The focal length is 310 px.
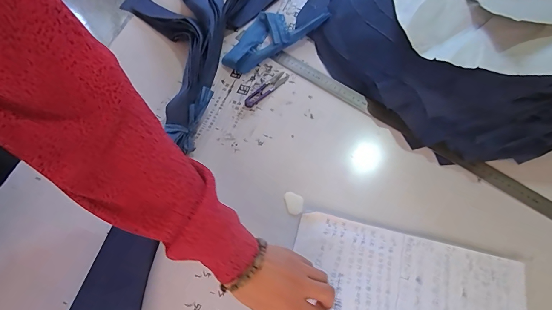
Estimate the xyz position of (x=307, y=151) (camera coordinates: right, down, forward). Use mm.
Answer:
(53, -5, 529)

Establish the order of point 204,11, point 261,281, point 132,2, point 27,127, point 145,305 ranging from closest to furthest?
point 27,127
point 261,281
point 145,305
point 204,11
point 132,2

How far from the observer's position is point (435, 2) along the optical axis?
525mm

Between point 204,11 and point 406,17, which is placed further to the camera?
point 204,11

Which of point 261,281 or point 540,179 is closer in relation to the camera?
point 261,281

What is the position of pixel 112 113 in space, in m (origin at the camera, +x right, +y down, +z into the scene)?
(-0.145, -0.037, 0.275)

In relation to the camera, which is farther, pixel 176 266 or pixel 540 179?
pixel 540 179

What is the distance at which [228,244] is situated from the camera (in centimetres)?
33.7

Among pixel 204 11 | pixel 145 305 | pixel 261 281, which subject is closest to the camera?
pixel 261 281

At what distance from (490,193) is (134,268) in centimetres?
53.5

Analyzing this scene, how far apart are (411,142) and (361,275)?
0.236 metres

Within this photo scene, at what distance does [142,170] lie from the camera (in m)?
0.304

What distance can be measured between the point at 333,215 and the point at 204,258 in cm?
21.1

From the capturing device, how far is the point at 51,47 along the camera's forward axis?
0.748 feet

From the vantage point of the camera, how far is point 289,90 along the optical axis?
0.585 m

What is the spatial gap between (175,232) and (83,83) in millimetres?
161

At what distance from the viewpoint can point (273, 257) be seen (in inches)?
14.28

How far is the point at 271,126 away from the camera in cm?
55.0

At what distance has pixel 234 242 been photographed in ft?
1.117

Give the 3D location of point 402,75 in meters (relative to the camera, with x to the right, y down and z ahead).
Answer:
(0.203, -0.128, 0.501)

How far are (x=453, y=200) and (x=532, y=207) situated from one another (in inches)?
4.29

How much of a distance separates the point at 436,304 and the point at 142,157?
41.3 centimetres

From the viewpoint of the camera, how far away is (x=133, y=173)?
30.7 centimetres
